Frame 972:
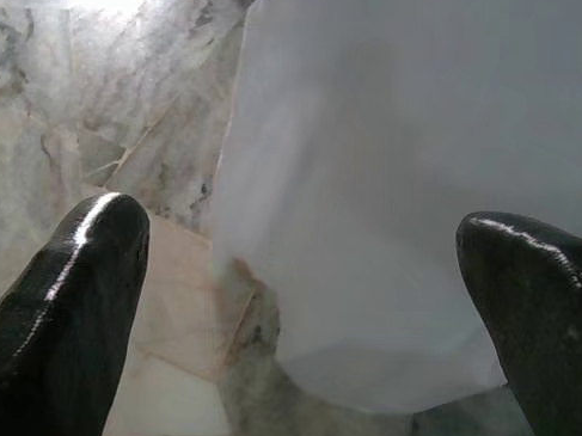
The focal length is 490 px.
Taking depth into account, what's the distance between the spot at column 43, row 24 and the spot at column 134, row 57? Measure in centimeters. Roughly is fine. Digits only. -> 20
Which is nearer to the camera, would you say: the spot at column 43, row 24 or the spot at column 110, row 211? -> spot at column 110, row 211
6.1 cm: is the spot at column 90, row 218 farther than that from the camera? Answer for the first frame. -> Yes.
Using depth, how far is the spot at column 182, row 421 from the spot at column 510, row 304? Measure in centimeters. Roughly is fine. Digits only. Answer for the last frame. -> 69
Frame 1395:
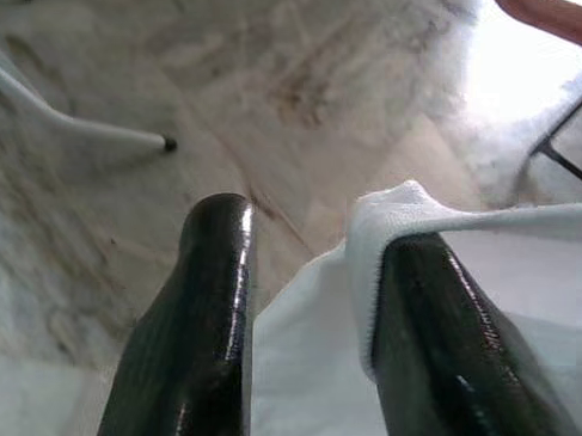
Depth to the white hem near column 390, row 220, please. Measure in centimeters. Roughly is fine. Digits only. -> 9
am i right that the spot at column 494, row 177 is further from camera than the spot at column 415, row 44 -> No.
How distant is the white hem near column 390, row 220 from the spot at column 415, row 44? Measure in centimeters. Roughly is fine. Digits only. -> 140
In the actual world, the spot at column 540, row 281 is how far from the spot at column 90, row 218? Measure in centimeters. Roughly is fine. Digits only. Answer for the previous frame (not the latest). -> 7
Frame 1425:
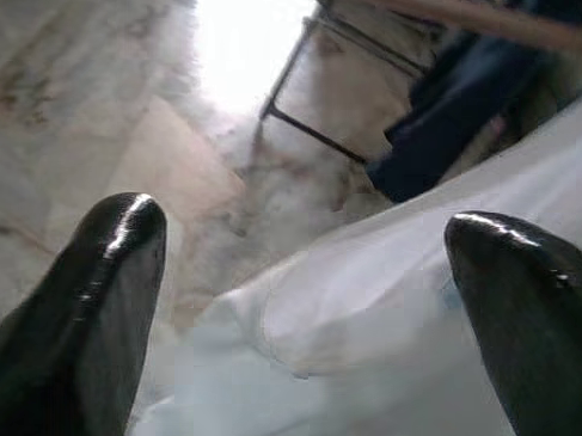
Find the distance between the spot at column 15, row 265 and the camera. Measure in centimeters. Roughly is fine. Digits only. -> 81
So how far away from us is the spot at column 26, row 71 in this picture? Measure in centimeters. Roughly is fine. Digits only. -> 104
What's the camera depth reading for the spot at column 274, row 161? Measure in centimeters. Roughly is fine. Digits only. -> 123
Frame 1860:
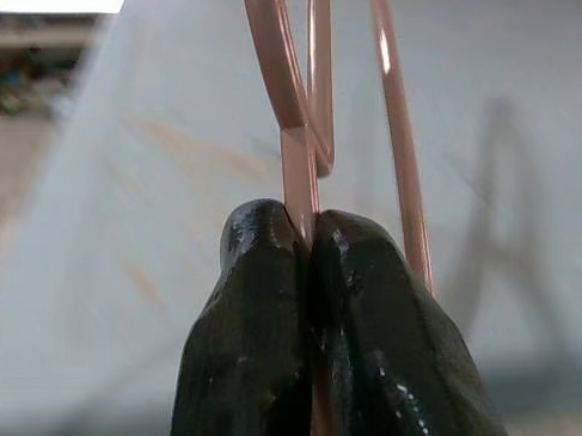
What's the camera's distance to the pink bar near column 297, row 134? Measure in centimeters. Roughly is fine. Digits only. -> 10
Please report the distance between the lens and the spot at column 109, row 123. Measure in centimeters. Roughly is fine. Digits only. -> 27
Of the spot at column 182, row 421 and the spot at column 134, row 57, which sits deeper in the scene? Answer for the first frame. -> spot at column 134, row 57
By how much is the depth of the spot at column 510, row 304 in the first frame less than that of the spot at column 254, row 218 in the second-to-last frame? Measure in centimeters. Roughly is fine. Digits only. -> 99
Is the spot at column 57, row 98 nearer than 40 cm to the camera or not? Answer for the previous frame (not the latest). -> No.
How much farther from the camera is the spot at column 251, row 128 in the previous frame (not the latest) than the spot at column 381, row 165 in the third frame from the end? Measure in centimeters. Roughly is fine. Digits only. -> 21
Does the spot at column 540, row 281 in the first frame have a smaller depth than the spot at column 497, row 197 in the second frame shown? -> Yes.
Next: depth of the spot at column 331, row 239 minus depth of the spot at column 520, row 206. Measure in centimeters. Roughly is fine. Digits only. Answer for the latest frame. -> -14
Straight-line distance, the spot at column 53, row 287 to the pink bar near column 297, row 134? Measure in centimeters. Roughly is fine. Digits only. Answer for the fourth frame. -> 12
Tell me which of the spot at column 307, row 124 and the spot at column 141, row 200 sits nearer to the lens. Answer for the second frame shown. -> spot at column 141, row 200
